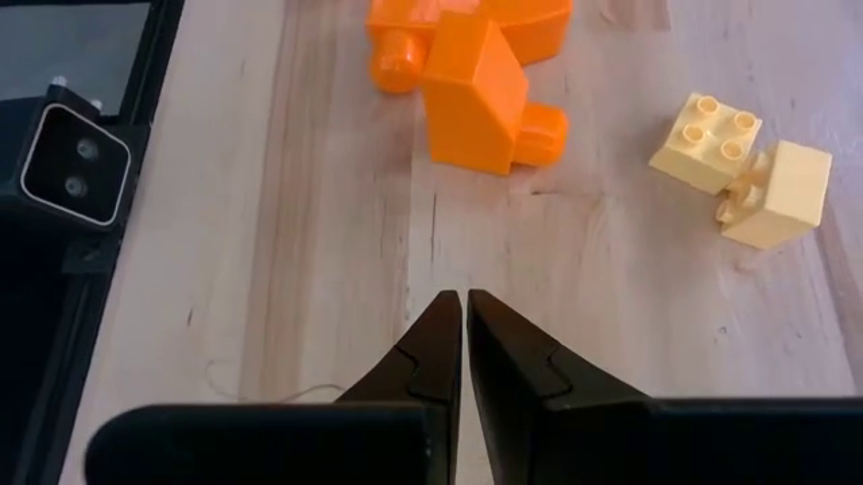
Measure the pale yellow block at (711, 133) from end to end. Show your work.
Physical size: about 3.5 cm
Opposite edges: (688, 182), (725, 106)
Apparent size = sqrt((725 - 688)^2 + (182 - 106)^2) = 85 px
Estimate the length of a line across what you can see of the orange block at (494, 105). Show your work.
Physical size: about 5.7 cm
Opposite edges: (482, 170), (506, 41)
Apparent size = sqrt((506 - 482)^2 + (170 - 41)^2) = 131 px
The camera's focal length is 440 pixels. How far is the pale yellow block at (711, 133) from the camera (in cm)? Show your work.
Distance = focal length * physical size / apparent size = 440 * 3.5 / 85 = 18.1 cm
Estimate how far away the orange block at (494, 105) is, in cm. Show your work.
Distance = focal length * physical size / apparent size = 440 * 5.7 / 131 = 19.1 cm
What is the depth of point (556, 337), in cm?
18.3
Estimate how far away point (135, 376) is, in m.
0.190
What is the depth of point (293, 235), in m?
0.206
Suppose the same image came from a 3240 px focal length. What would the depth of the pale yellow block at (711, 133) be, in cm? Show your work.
Distance = focal length * physical size / apparent size = 3240 * 3.5 / 85 = 133.4 cm
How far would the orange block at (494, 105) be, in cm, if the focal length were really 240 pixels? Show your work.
Distance = focal length * physical size / apparent size = 240 * 5.7 / 131 = 10.4 cm
